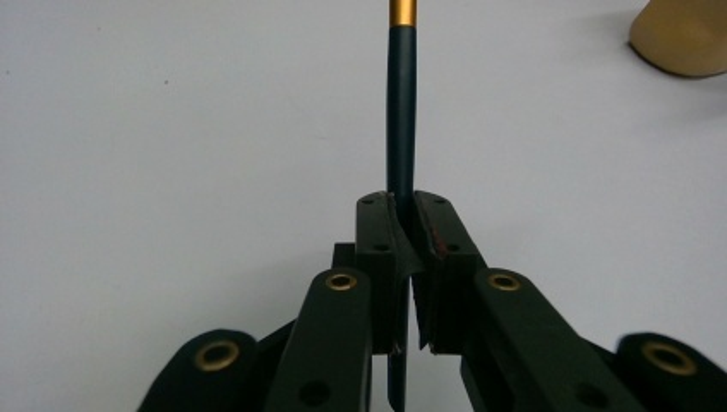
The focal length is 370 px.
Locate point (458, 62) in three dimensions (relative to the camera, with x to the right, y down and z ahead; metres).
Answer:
(0.065, -0.099, 0.257)

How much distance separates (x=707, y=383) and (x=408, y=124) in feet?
0.221

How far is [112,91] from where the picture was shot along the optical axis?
0.213 metres

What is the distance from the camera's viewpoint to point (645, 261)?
169 mm

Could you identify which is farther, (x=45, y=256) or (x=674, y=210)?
(x=674, y=210)

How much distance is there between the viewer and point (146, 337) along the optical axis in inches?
5.26

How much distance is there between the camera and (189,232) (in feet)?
0.530

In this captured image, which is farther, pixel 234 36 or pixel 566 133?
pixel 234 36

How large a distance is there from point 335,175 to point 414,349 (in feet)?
0.303

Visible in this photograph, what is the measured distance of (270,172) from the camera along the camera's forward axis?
0.609 feet

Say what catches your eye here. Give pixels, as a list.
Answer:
- gold ferrule [403, 12]

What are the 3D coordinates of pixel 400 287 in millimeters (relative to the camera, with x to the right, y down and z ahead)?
(7, 16, 75)

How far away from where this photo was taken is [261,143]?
0.647ft

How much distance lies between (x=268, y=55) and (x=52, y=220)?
0.155 metres

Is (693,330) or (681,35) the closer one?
(693,330)

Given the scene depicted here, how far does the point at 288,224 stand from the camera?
0.168 meters

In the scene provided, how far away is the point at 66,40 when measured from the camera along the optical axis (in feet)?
0.788

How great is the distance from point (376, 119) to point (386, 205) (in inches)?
5.40
